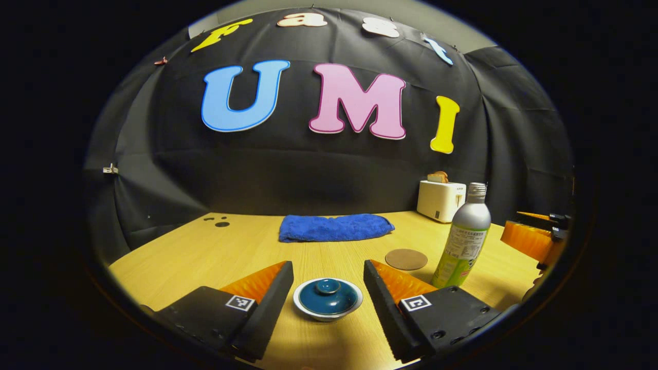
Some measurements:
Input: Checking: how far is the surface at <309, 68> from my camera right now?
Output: 17.3 in
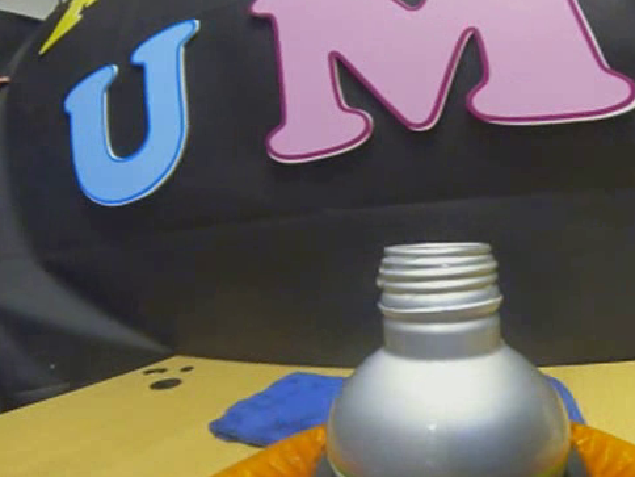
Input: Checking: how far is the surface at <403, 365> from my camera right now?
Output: 3.7 in
